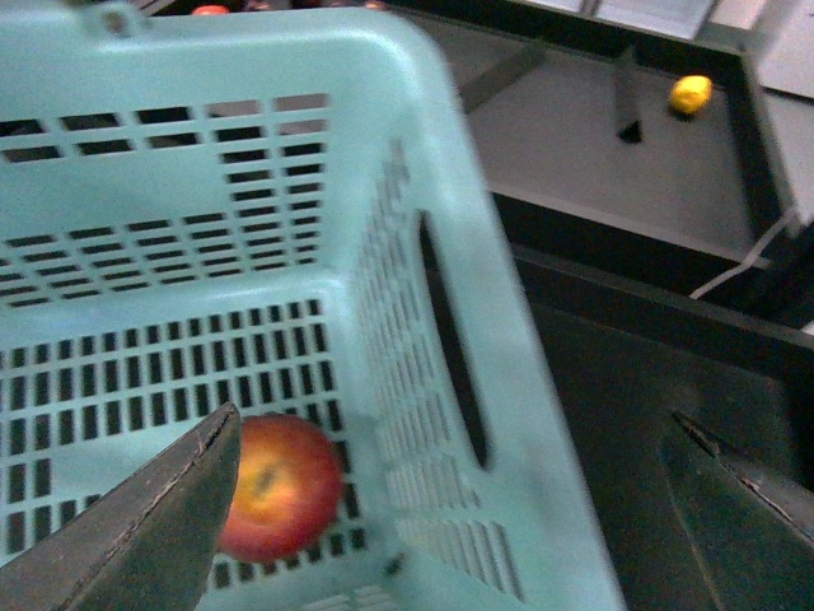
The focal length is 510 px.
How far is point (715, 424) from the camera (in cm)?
60.0
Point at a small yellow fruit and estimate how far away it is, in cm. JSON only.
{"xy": [689, 93], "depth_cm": 97.8}
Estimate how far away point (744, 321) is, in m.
0.623
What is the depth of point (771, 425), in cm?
60.9
